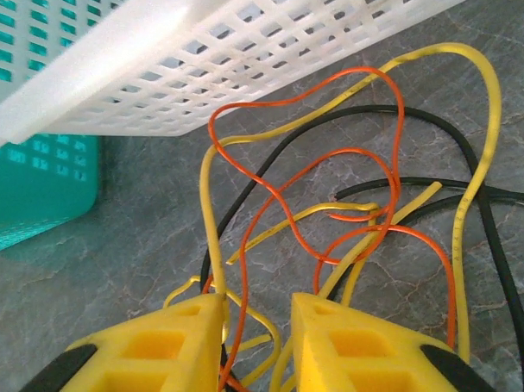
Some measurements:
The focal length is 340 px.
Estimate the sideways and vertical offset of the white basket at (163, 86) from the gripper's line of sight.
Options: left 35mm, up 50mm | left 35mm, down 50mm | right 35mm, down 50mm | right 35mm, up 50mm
left 35mm, up 50mm

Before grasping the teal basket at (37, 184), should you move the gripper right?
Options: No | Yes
No

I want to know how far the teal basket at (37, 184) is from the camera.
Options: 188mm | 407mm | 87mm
188mm

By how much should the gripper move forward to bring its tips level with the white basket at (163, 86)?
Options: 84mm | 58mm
58mm

